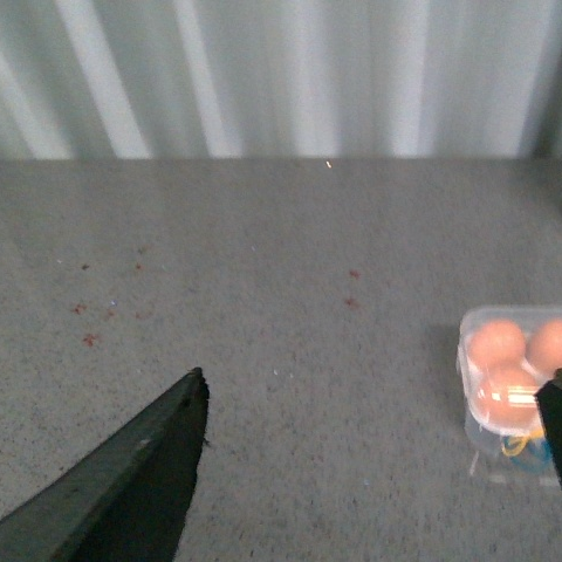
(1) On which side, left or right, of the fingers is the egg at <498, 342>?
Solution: Right
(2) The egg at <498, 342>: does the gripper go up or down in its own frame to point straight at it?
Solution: Down
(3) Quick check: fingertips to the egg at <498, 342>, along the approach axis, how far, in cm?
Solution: 20.5 centimeters
